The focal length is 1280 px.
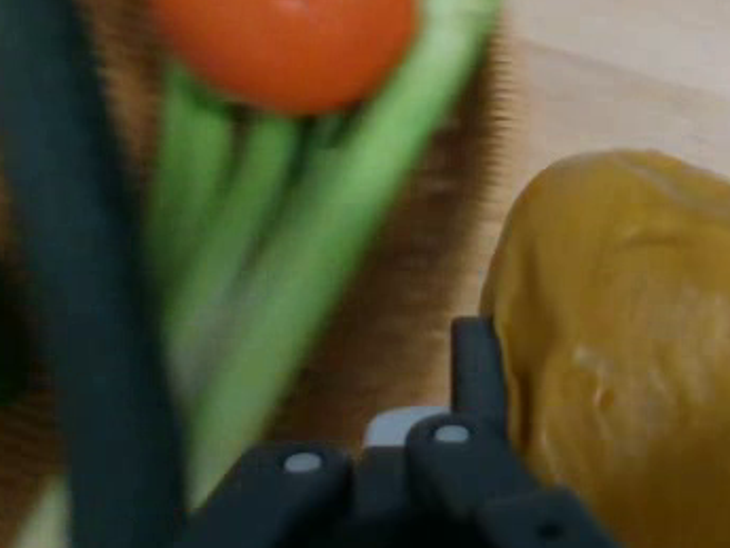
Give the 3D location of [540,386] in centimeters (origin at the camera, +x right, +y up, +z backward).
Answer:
(2.4, -1.5, -17.4)

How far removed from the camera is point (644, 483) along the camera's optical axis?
0.553 ft

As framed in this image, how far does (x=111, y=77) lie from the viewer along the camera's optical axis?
0.461 metres

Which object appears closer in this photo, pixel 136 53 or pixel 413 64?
pixel 413 64

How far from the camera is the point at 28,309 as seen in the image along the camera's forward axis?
0.413m

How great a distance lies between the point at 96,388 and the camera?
0.358 meters

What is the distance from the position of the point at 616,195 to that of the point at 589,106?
0.270 m

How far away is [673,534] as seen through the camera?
16.8 cm

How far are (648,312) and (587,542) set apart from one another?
6.6 cm

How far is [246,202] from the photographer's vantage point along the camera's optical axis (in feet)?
1.389

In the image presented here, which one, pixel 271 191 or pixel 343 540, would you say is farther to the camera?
pixel 271 191

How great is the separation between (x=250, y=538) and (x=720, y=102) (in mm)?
361

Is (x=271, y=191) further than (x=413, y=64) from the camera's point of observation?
Yes

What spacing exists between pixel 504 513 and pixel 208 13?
0.902 ft

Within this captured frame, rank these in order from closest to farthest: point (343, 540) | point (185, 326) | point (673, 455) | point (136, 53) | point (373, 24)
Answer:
point (343, 540), point (673, 455), point (373, 24), point (185, 326), point (136, 53)

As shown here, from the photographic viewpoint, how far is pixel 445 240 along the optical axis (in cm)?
40.5

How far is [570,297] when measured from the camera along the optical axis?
0.179 metres

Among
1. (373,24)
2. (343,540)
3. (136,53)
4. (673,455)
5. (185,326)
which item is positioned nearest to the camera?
(343,540)

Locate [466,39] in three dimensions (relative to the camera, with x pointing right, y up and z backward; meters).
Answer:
(0.030, 0.069, -0.374)

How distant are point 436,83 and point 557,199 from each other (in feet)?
0.629

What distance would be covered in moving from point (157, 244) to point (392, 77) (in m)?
0.101

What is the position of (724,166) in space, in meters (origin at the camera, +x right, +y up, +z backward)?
(0.127, 0.038, -0.444)

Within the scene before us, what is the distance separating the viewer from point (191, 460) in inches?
14.88
